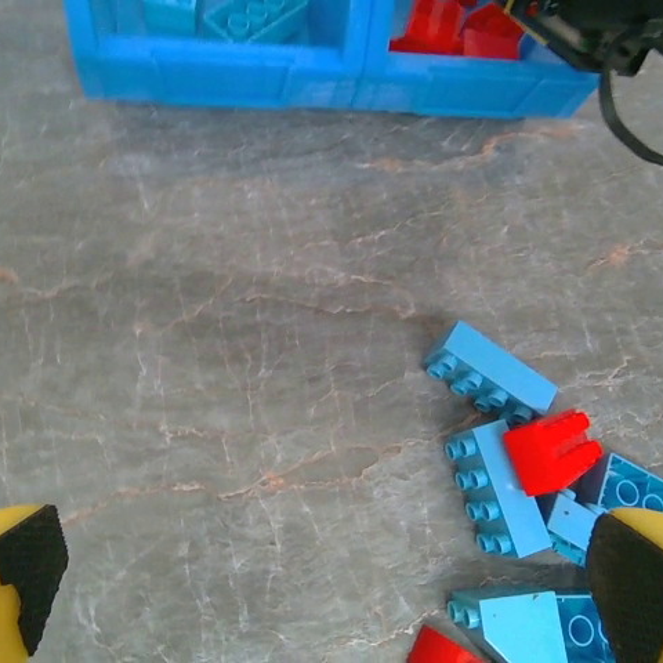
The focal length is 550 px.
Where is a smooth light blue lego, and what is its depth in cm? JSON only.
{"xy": [467, 359], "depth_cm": 28.2}
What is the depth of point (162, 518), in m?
0.259
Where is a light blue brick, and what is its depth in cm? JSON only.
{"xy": [515, 627], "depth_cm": 24.2}
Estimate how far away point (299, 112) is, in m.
0.351
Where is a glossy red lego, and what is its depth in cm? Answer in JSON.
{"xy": [550, 449], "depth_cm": 25.8}
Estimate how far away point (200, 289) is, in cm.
30.0
